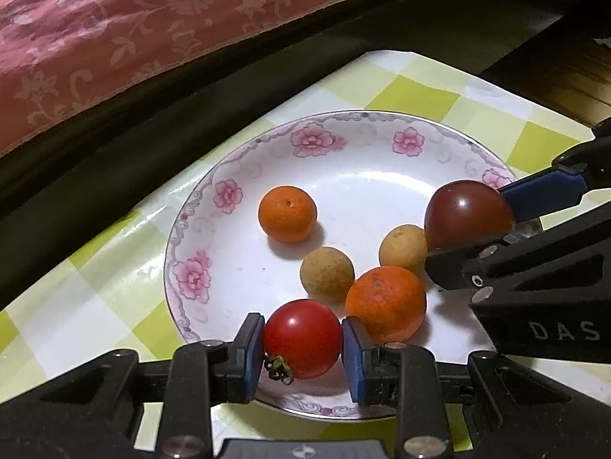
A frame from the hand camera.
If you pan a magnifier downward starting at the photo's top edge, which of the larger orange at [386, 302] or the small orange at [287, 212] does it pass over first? The small orange.
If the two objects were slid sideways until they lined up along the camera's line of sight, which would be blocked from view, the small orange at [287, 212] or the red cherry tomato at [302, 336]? The small orange.
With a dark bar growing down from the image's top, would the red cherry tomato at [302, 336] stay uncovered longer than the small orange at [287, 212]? Yes.
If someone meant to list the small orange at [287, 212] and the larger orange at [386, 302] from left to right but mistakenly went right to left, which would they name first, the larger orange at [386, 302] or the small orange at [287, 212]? The larger orange.
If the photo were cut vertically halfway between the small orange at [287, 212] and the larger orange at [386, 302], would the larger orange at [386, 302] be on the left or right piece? Right.
